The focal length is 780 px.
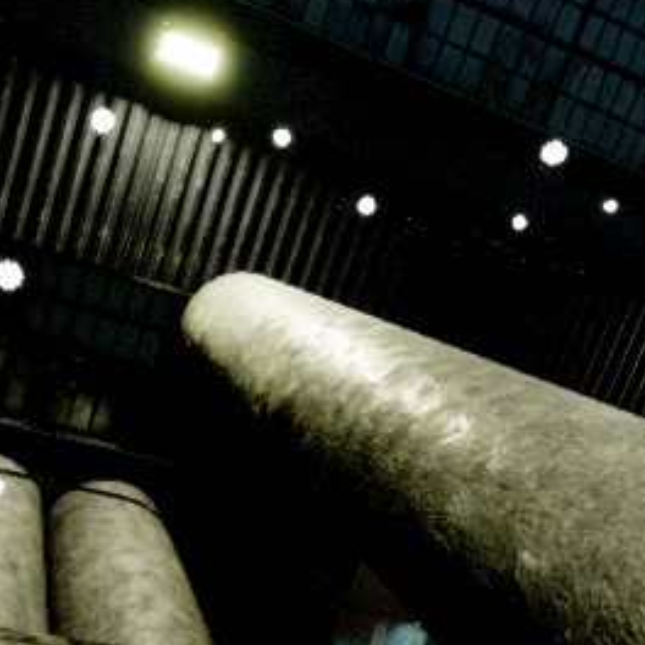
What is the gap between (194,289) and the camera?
6.60 meters

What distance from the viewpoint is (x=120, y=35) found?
609 cm

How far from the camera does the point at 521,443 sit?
8.38 feet

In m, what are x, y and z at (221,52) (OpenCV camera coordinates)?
(-0.82, -2.02, 6.20)

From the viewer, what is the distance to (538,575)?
213 centimetres

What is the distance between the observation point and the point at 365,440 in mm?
3186

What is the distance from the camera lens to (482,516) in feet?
7.92

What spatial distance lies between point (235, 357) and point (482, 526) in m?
2.82

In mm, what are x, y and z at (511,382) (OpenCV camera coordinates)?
(683, 243, 3044)

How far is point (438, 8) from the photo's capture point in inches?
281

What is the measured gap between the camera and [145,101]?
6.23m

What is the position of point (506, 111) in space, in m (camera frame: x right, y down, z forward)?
(1.56, -1.82, 7.54)

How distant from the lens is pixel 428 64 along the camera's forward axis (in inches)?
283

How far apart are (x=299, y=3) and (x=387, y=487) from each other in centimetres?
496
